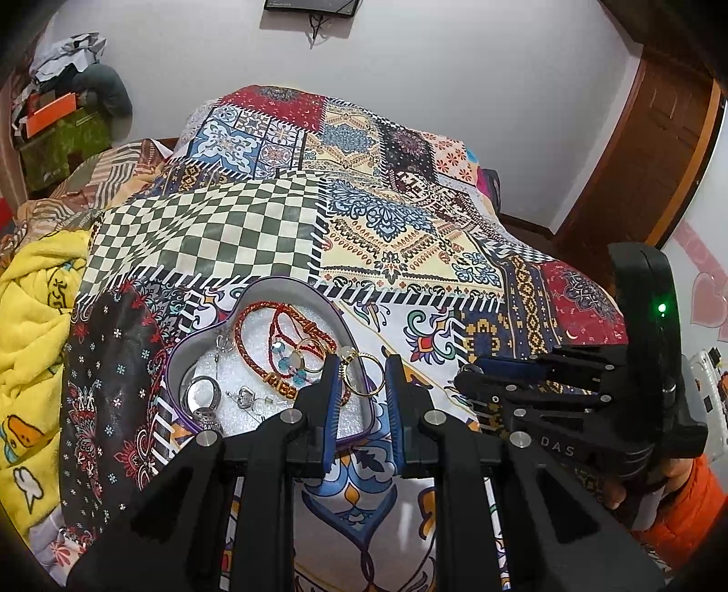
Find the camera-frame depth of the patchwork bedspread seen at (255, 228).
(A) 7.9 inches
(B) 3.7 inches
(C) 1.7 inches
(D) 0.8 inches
A
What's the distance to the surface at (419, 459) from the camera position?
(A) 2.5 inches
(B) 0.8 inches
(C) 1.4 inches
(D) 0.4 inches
A
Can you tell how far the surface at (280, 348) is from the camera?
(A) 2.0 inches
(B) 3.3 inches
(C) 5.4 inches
C
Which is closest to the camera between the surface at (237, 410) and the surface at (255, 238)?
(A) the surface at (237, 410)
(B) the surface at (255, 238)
A
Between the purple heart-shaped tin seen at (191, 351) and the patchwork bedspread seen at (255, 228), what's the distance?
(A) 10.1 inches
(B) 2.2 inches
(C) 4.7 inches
C
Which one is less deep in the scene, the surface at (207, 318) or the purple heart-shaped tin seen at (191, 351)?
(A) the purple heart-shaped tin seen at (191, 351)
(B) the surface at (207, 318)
A
